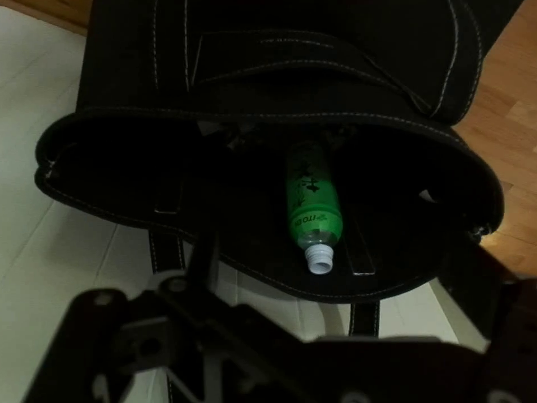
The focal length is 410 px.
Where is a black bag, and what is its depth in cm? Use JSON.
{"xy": [320, 61], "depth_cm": 39.8}
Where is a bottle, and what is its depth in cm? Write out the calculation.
Pixel: (312, 201)
Opposite edges: (287, 212), (338, 203)
Size in the image = sqrt((338 - 287)^2 + (212 - 203)^2) = 52 px
Real size ≈ 6.3 cm
Depth = focal length * real size / size in the image = 410 * 6.3 / 52 = 49.7 cm
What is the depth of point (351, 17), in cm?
57.3
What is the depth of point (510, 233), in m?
1.408
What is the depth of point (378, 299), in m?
0.446
